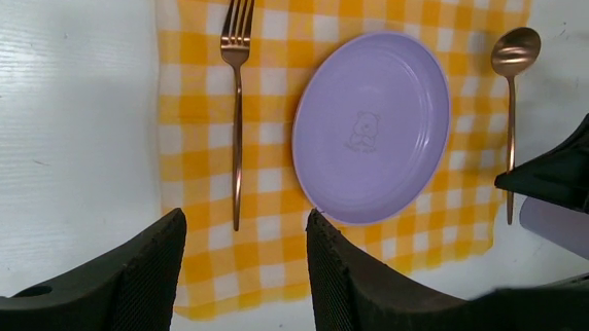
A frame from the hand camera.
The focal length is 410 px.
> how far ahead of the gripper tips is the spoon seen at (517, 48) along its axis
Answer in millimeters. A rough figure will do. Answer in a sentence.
For the fingertips to be even with the spoon seen at (517, 48), the arm must advance 293 millimeters.
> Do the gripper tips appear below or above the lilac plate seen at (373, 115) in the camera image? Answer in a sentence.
The gripper tips appear below the lilac plate seen at (373, 115) in the camera image.
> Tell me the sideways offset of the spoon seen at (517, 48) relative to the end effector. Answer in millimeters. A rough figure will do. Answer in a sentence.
The arm's lateral step to align the jaws with the spoon seen at (517, 48) is 280 millimeters right.
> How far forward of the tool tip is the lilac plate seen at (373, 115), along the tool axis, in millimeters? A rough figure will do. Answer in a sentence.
The remaining forward travel before the fingers are even with the lilac plate seen at (373, 115) is 235 millimeters.
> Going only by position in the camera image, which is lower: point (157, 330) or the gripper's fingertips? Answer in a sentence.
Point (157, 330) is lower in the camera image.
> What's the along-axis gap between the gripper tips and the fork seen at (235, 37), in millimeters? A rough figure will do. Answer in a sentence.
The remaining forward travel before the fingers are even with the fork seen at (235, 37) is 225 millimeters.
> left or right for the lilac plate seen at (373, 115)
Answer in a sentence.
For alignment with the lilac plate seen at (373, 115), the direction of travel is right.
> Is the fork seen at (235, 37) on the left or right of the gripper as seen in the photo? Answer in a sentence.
Relative to the gripper, the fork seen at (235, 37) is on the left.
